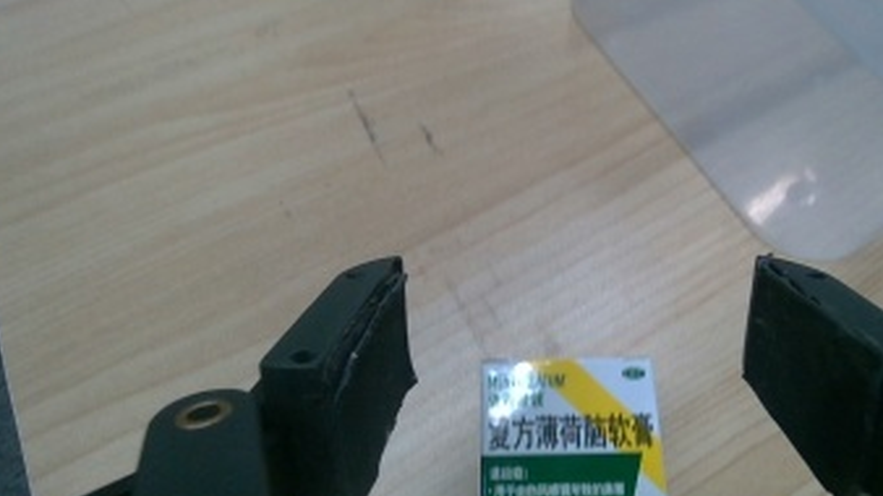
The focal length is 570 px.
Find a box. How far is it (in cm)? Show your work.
Pixel: (576, 471)
Edges: (481, 467), (664, 467)
Size in pixels = 664 − 481 = 183 px
True size ≈ 4.4 cm
Distance = focal length × true size / size in pixels = 570 × 4.4 / 183 = 13.7 cm
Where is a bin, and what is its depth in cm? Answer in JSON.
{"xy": [803, 108], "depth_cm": 24.1}
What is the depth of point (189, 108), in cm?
23.8
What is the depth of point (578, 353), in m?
0.197
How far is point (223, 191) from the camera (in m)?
0.221
